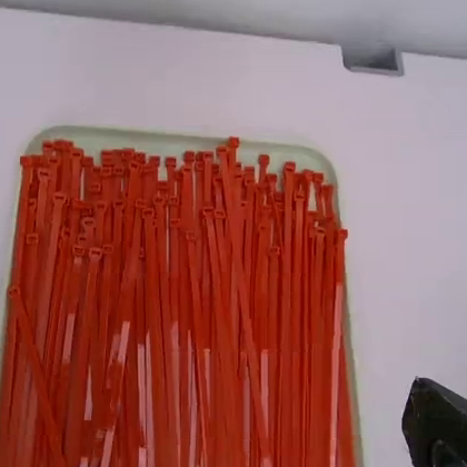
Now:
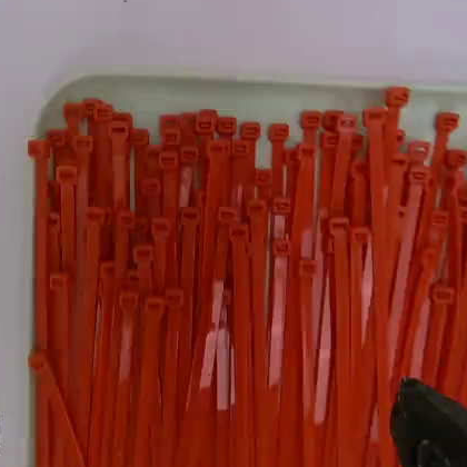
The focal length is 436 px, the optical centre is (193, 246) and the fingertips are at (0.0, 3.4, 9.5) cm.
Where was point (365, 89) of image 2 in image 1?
[217, 139]
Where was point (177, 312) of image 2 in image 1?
[109, 257]
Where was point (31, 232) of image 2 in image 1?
[16, 211]
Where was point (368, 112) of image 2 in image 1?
[218, 149]
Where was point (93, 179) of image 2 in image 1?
[59, 182]
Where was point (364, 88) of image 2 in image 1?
[217, 139]
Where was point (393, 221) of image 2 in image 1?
[239, 209]
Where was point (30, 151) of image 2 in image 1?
[21, 162]
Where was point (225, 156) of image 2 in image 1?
[139, 170]
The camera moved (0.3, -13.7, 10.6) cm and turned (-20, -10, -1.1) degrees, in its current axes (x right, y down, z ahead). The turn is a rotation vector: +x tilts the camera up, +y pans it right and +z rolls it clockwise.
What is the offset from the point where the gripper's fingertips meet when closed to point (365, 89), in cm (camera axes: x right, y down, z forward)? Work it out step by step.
In image 1: (217, 139)
Lens distortion: small
Corrected for the turn = (217, 139) rotated by (20, 10, 1.1) degrees = (311, -51)
Parallax in y = -51 − 89 = -140 px
Pixels from centre = -51 − 246 = -297 px
Depth = (focal length × move down − pixels from centre × move ahead) / parallax = (436 × (-13.7) − (-297) × 10.6) / (-140) = (-5973.2 − (-3148.2)) / (-140) = -2825 / (-140) = 20.2 cm
Right of the camera = (x − centre x) × depth / focal length = (365 − 193) × 20.2 / 436 = 8.0 cm
Down from the camera = (y − centre y) × depth / focal length = (89 − 246) × 20.2 / 436 = -7.3 cm
From the fingertips = (right, down, depth) − fingertips = (8.0, -7.3, 20.2) − (0.0, 3.4, 9.5) = (8.0, -10.7, 10.7) cm
Between the fingers? no
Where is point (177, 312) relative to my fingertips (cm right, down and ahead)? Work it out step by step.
In image 1: (109, 257)
Lens distortion: small
Corrected for the turn = (109, 257) rotated by (20, 10, 1.1) degrees = (186, 100)
Parallax in y = 100 − 312 = -212 px
Pixels from centre = 100 − 246 = -146 px
Depth = (focal length × move down − pixels from centre × move ahead) / parallax = (436 × (-13.7) − (-146) × 10.6) / (-212) = (-5973.2 − (-1547.6)) / (-212) = -4425.6 / (-212) = 20.9 cm
Right of the camera = (x − centre x) × depth / focal length = (177 − 193) × 20.9 / 436 = -0.8 cm
Down from the camera = (y − centre y) × depth / focal length = (312 − 246) × 20.9 / 436 = 3.2 cm
From the fingertips = (right, down, depth) − fingertips = (-0.8, 3.2, 20.9) − (0.0, 3.4, 9.5) = (-0.8, -0.2, 11.4) cm
Between the fingers? no
